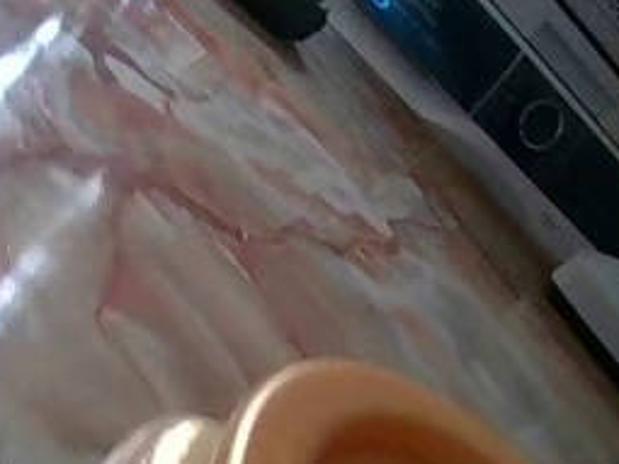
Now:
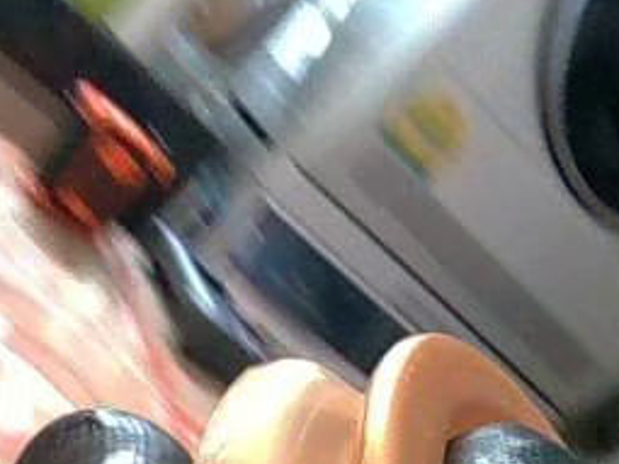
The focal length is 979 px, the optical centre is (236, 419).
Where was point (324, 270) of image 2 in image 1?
out of view
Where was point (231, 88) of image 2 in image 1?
out of view
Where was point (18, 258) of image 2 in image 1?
out of view
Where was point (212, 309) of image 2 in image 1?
out of view
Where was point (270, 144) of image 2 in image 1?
out of view
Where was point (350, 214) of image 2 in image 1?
out of view
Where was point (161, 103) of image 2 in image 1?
out of view
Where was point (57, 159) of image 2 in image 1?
out of view
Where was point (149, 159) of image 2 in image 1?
out of view
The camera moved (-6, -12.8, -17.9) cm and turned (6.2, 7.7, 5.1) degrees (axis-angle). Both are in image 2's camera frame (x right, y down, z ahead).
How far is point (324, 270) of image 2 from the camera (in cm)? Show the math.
Same point in image 1: out of view, so can't triangulate
Depth by eye ≈ 109.9 cm
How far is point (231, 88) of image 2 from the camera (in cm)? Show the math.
Same point in image 1: out of view, so can't triangulate
Depth by eye ≈ 124.4 cm
